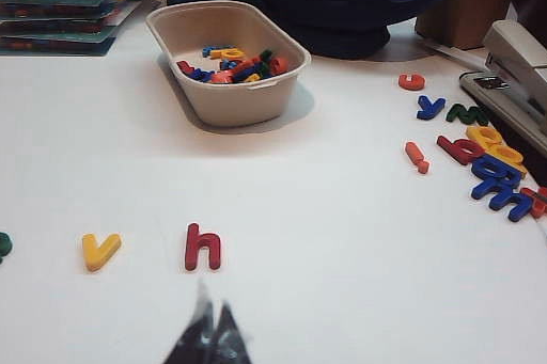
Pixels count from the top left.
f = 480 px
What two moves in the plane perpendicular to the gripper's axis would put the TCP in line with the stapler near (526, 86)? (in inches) right by 8.4 inches and down by 3.6 inches
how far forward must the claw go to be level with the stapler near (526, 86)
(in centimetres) 28.7 centimetres
